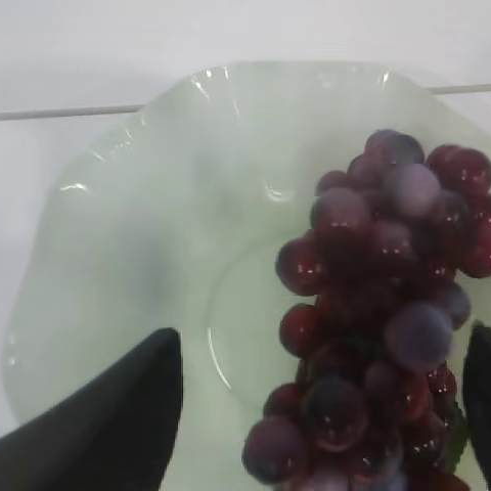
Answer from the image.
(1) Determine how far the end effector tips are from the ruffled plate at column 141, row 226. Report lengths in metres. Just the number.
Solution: 0.135
